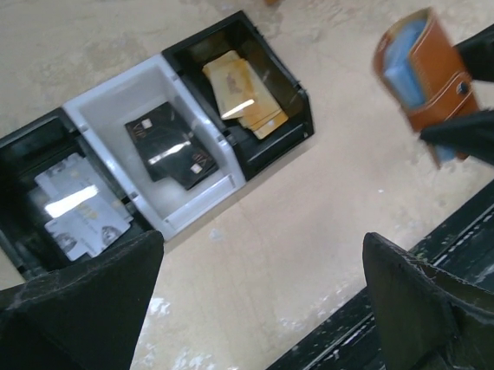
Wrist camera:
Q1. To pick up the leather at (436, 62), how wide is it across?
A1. 5.5 cm.

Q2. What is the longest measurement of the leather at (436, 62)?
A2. 7.9 cm.

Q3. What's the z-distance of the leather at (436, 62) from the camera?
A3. 22.5 cm.

